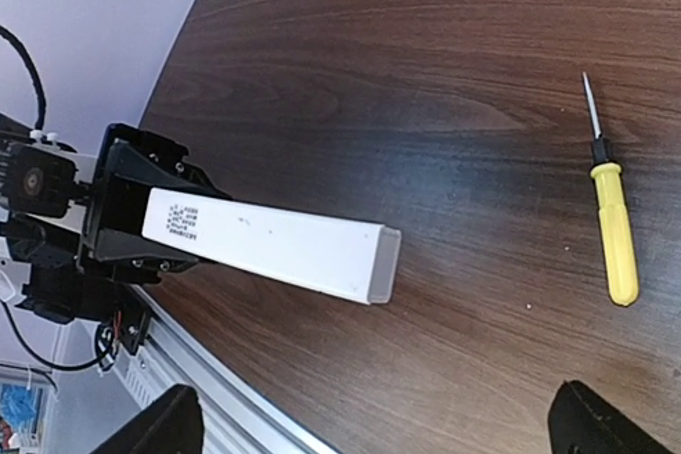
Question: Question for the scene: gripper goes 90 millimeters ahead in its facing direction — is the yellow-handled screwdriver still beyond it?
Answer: Yes

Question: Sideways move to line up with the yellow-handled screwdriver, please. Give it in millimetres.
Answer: I'd say 136 millimeters right.

